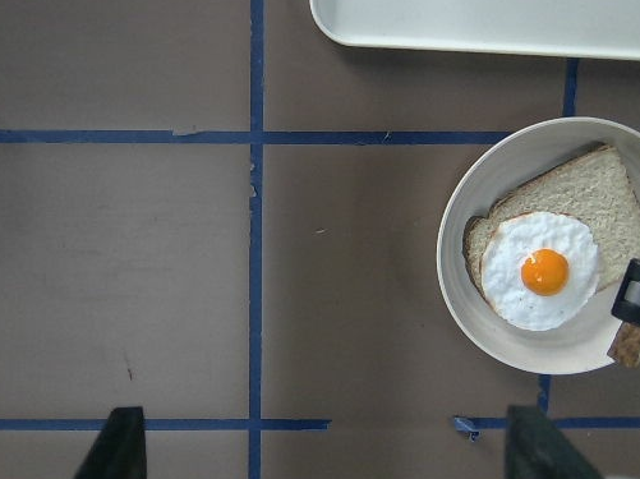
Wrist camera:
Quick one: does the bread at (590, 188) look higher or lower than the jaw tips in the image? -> higher
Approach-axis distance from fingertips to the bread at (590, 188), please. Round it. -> 0.29 metres
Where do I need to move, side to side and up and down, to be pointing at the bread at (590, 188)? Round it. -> right by 0.22 metres, up by 0.04 metres
